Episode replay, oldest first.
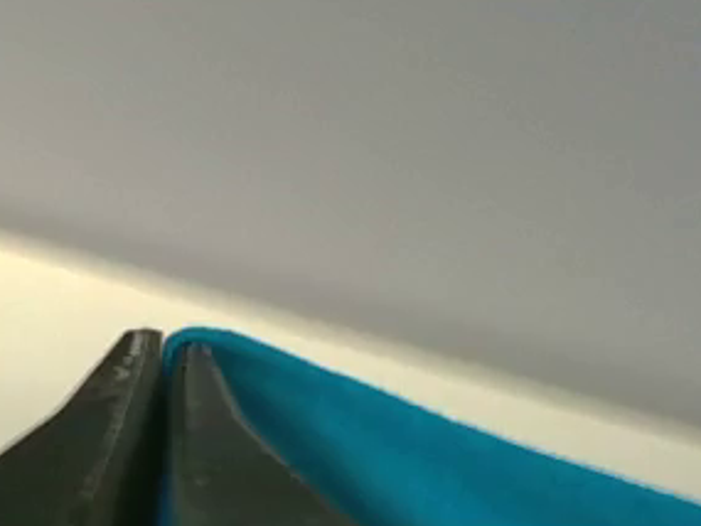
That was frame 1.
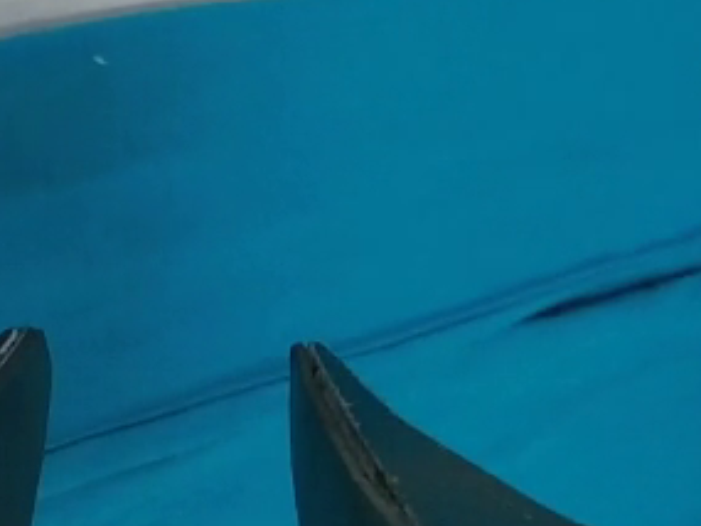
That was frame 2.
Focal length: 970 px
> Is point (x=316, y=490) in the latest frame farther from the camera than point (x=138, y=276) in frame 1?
no
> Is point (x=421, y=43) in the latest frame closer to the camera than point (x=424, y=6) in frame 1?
yes
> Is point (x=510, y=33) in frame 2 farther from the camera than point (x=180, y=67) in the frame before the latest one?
no
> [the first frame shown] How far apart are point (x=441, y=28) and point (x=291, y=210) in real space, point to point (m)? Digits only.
0.152
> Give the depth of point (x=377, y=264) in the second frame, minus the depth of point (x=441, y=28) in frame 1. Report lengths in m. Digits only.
-0.235
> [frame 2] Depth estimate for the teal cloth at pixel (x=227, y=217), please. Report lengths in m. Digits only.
0.200
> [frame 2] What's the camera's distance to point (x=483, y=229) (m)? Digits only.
0.242
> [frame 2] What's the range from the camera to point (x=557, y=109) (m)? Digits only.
0.241
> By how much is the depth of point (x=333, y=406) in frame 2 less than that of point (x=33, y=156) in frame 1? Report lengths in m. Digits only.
0.411
